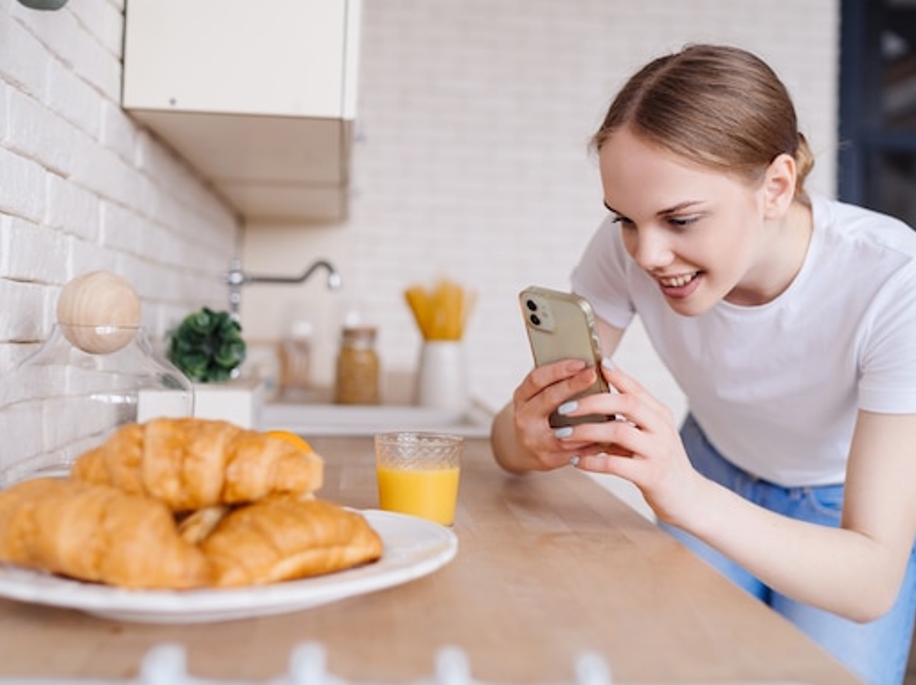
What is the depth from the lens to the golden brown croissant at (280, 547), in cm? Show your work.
Opposite edges: (203, 552), (368, 524)
Actual size across the view ≈ 11.5 cm
Size in pixels = √((368 − 203)² + (552 − 524)²) = 167 px
Focal length ≈ 1060 px
Distance = focal length × actual size / size in pixels = 1060 × 11.5 / 167 = 73.0 cm
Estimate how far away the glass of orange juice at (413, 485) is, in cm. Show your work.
Opposite edges: (425, 432), (425, 519)
Actual size across the view ≈ 9.6 cm
Size in pixels = 519 − 432 = 87 px
Distance = focal length × actual size / size in pixels = 1060 × 9.6 / 87 = 117.0 cm
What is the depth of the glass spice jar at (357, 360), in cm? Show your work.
Opposite edges: (357, 326), (357, 405)
Actual size across the view ≈ 20.8 cm
Size in pixels = 405 − 326 = 79 px
Distance = focal length × actual size / size in pixels = 1060 × 20.8 / 79 = 279.1 cm
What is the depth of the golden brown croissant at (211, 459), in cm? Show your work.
Opposite edges: (70, 472), (321, 459)
Actual size across the view ≈ 17.8 cm
Size in pixels = √((321 − 70)² + (472 − 459)²) = 251 px
Distance = focal length × actual size / size in pixels = 1060 × 17.8 / 251 = 75.2 cm
